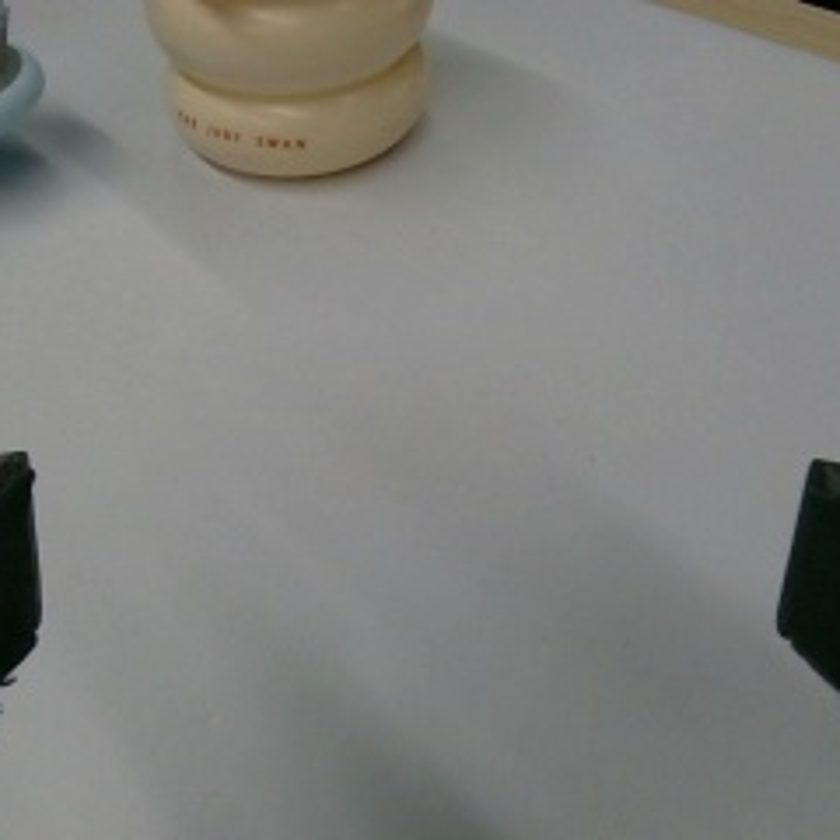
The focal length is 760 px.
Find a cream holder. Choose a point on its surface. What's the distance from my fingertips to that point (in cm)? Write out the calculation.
Where the fingertips would meet: at (391, 464), depth ~ 11.2 cm
Cream holder: at (299, 78), depth ~ 24.9 cm
Ahead = object depth - fingertip depth = 24.9 - 11.2 = 13.7 cm
Right of the fingertips ~ -1.9 cm
Down from the fingertips ~ -11.9 cm
Straight-line distance = sqrt(ahead**2 + right**2 + down**2) = sqrt(13.7**2 + (-1.9)**2 + (-11.9)**2) = 18.2 cm
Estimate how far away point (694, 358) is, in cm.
21.9
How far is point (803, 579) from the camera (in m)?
0.08
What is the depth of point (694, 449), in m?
0.20
